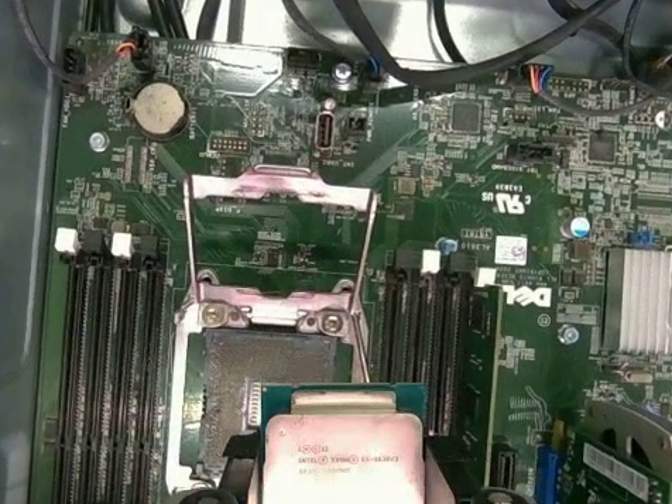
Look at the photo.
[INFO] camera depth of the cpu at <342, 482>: 6 in
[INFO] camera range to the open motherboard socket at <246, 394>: 9 in
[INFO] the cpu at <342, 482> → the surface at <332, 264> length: 4 in
